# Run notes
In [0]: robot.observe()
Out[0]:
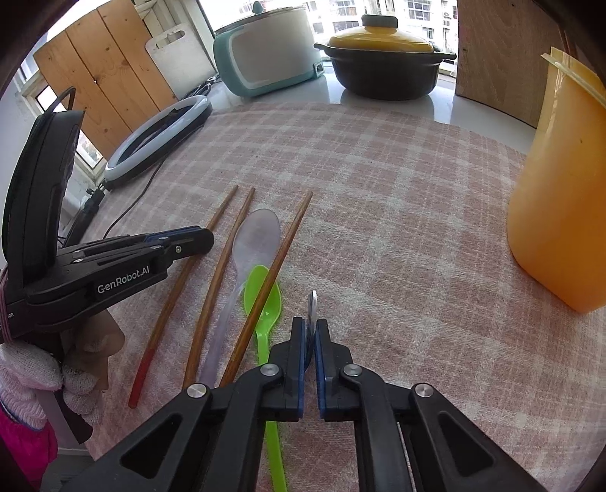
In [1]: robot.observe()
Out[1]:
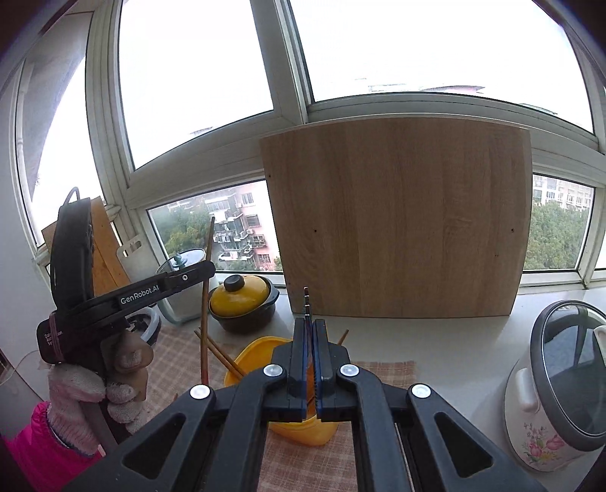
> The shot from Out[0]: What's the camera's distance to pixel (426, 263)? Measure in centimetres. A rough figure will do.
approximately 13 cm
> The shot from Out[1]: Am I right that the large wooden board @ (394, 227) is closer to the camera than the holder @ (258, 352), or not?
no
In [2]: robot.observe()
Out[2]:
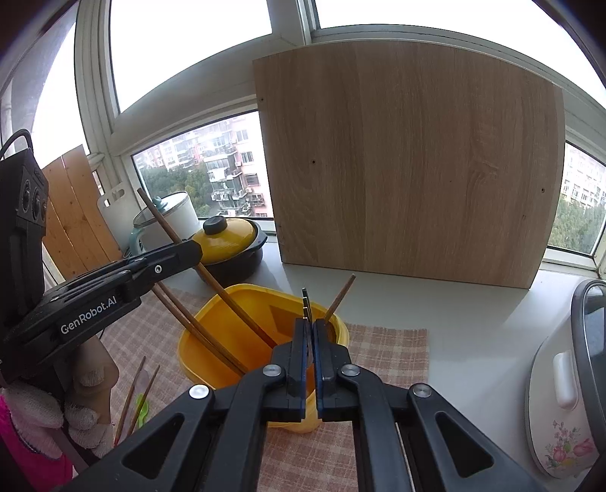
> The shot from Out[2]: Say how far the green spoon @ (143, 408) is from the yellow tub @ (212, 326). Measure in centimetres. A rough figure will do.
approximately 23 cm
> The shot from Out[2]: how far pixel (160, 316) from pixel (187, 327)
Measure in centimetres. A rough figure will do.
approximately 29 cm
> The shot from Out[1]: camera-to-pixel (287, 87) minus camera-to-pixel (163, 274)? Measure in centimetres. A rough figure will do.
approximately 22 cm
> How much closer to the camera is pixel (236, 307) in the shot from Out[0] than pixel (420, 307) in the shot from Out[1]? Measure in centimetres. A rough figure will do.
31 cm
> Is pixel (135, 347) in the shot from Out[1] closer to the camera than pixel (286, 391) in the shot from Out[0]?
no
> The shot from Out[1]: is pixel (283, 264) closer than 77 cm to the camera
yes
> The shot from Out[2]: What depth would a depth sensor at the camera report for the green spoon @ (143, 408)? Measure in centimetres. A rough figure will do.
approximately 25 cm
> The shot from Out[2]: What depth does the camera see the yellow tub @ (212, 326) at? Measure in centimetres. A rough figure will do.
approximately 23 cm
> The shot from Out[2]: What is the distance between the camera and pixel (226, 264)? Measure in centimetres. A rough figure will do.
approximately 40 cm
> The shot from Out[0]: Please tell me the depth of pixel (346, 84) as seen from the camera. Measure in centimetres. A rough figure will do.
approximately 25 cm
